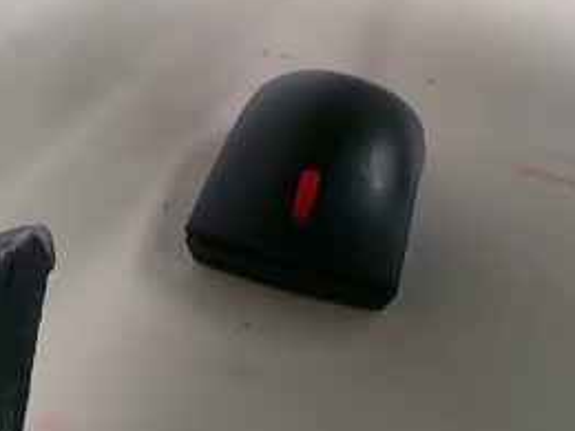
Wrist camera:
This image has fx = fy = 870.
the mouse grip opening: 6 cm
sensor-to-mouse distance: 24 cm
